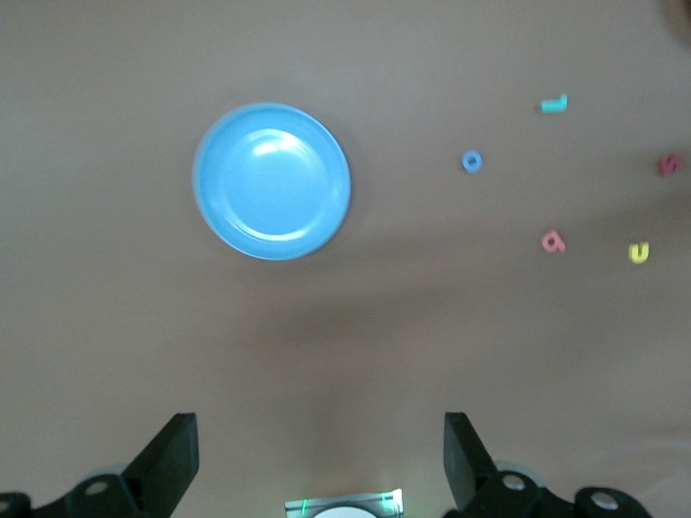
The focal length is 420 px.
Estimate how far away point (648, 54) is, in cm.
52.3
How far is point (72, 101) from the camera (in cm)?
53.0
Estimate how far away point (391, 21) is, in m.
0.51
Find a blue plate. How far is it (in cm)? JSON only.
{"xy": [272, 180], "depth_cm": 55.2}
